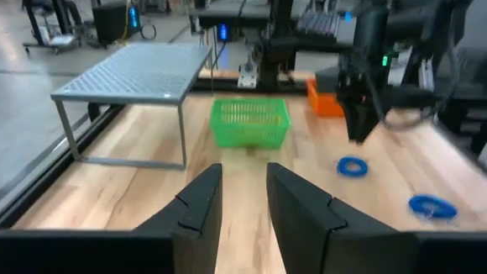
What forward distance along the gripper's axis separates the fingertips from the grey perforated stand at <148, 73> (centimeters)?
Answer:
41.3
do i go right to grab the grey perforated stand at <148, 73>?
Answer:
nope
